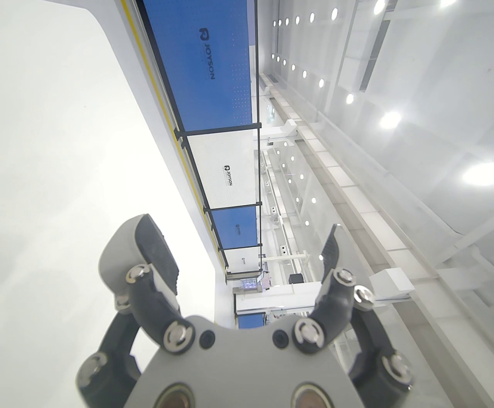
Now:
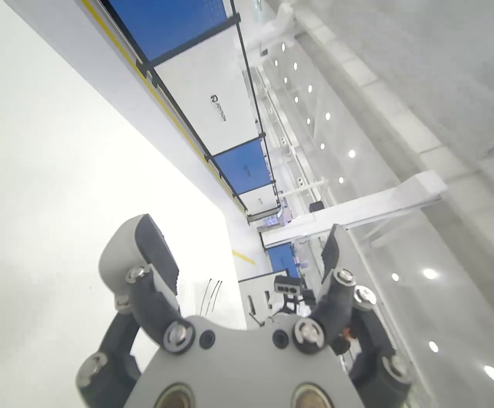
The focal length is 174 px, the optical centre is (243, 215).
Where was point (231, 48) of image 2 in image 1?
[249, 140]
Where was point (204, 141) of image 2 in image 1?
[207, 196]
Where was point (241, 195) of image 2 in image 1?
[226, 251]
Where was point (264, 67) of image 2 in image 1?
[268, 153]
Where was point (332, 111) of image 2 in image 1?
[317, 197]
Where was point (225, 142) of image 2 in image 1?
[225, 201]
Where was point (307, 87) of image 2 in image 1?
[299, 175]
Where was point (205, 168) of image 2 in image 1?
[201, 218]
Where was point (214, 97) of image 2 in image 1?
[226, 167]
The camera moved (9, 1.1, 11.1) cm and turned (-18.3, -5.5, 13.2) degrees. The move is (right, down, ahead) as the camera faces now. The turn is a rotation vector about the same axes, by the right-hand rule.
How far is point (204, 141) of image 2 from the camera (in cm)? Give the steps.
Match in image 1: (207, 196)
Lens distortion: small
With the camera's turn undone = (207, 196) rotated by (18.3, 5.5, -13.2) degrees = (212, 145)
Shift in x = 212 − 204 = 8 px, too small to triangulate
Depth ≈ 229.1 cm
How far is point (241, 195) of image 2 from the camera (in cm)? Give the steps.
Match in image 1: (226, 251)
Lens distortion: small
With the camera's turn undone = (226, 251) rotated by (18.3, 5.5, -13.2) degrees = (245, 196)
Shift in x = 245 − 241 = 4 px, too small to triangulate
Depth ≈ 369.6 cm
